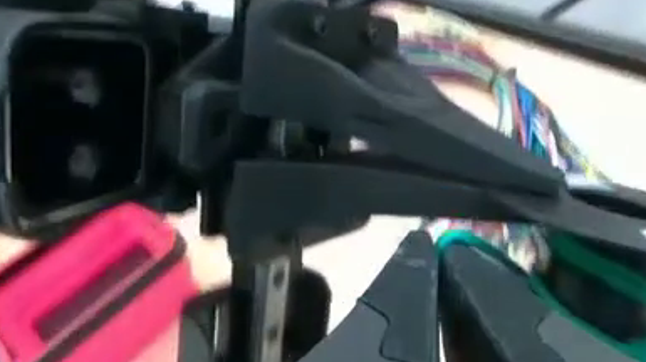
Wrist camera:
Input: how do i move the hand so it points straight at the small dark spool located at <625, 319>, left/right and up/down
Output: right by 4.2cm / down by 1.8cm
